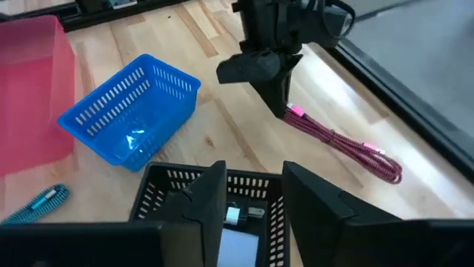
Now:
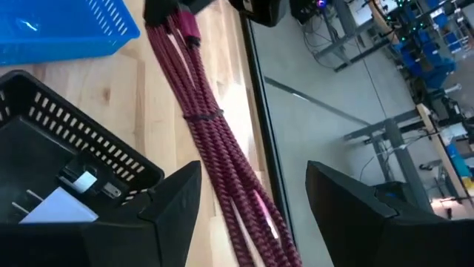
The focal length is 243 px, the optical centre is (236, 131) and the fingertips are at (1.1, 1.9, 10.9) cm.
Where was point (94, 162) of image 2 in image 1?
[229, 197]
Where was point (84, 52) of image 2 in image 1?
[178, 122]
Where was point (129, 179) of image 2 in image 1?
[264, 196]
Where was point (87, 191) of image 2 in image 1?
[238, 222]
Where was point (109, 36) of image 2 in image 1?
[184, 98]
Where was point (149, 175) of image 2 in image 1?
[276, 184]
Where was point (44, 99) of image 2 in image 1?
[173, 172]
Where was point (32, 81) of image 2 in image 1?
[161, 165]
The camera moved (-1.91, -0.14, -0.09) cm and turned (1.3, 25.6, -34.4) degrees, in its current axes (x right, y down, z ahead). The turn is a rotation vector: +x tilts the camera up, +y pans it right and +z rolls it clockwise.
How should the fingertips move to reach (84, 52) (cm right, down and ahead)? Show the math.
Same point in image 1: (178, 122)
Lens distortion: small, but the point shifts too little to triangulate reliably
Depth by eye ≈ 27.2 cm
Right of the camera ≈ -17.3 cm
Down from the camera ≈ -9.0 cm
From the fingertips = (right, down, depth) - fingertips = (-17.3, -9.0, 27.2) - (1.1, 1.9, 10.9) = (-18.4, -10.9, 16.3) cm
Between the fingers? no
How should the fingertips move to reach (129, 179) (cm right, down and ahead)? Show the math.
Same point in image 1: (264, 196)
Lens distortion: small
Corrected for the turn = (264, 196) rotated by (-1.3, -25.6, 34.4) degrees = (110, 178)
Disparity in x = 110 - 129 = -19 px
Pixels from centre = 110 - 236 = -126 px
Depth = (focal length × move right - pixels from centre × move ahead) / disparity = (243 × (-1.91) - (-126) × (-0.09)) / (-19) = (-464.13 - 11.34) / (-19) = -475.47 / (-19) = 25.0 cm
Right of the camera = (x - centre x) × depth / focal length = (129 - 236) × 25.0 / 243 = -11.0 cm
Down from the camera = (y - centre y) × depth / focal length = (179 - 131) × 25.0 / 243 = 4.9 cm
From the fingertips = (right, down, depth) - fingertips = (-11.0, 4.9, 25.0) - (1.1, 1.9, 10.9) = (-12.1, 3.0, 14.1) cm
Between the fingers? no
